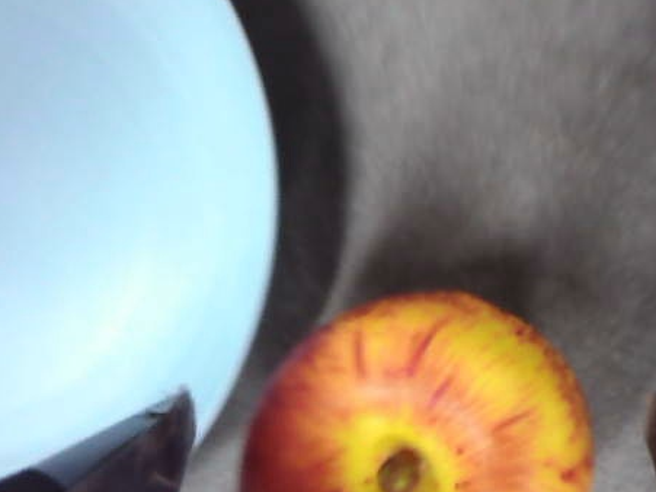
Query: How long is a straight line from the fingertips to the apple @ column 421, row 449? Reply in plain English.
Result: About 0.7 in from the apple @ column 421, row 449.
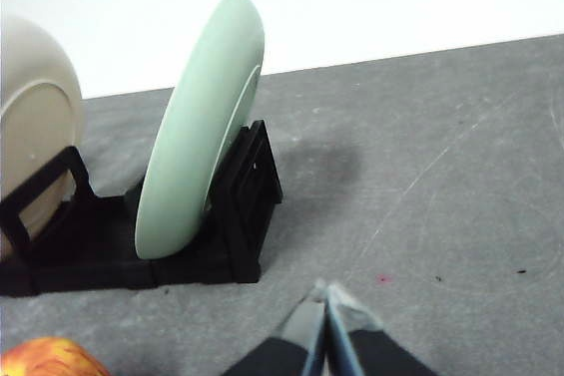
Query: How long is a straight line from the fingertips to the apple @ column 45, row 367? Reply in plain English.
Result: About 5.9 in from the apple @ column 45, row 367.
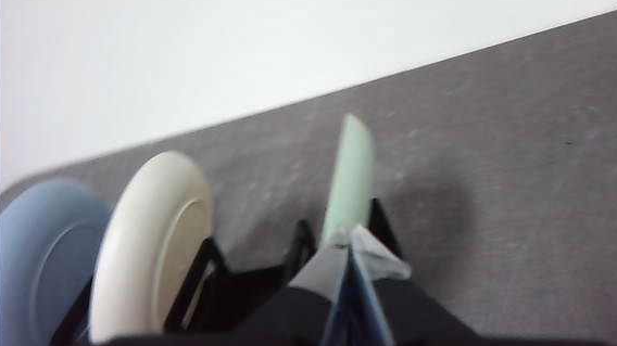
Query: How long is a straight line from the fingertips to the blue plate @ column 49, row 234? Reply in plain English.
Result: About 15.5 in from the blue plate @ column 49, row 234.
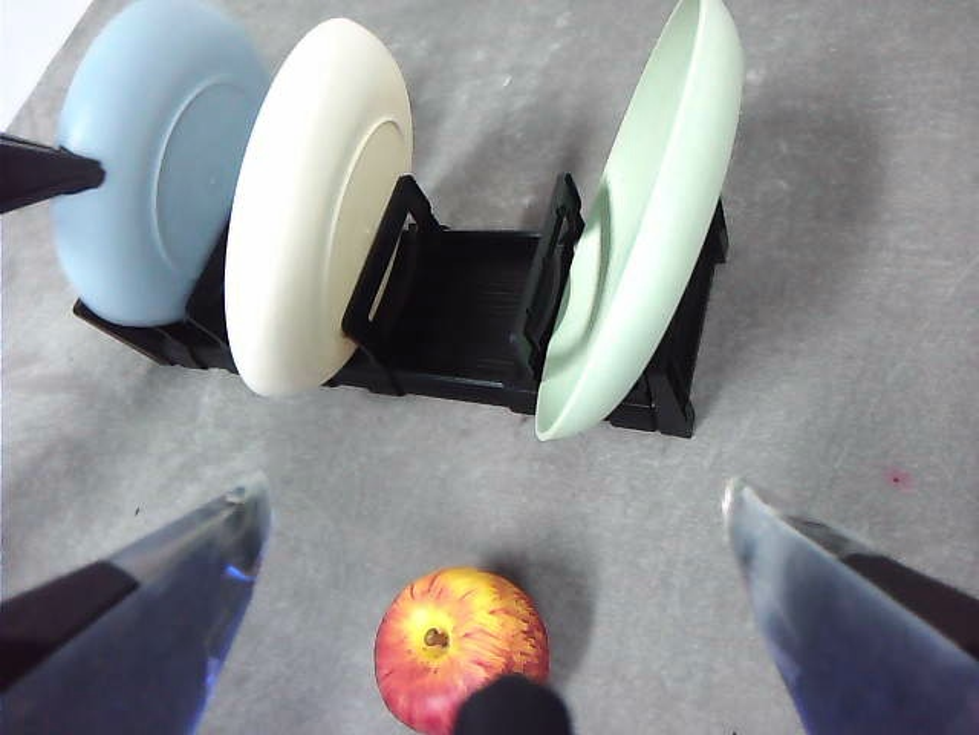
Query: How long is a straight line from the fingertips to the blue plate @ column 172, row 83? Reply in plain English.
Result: About 13.3 in from the blue plate @ column 172, row 83.
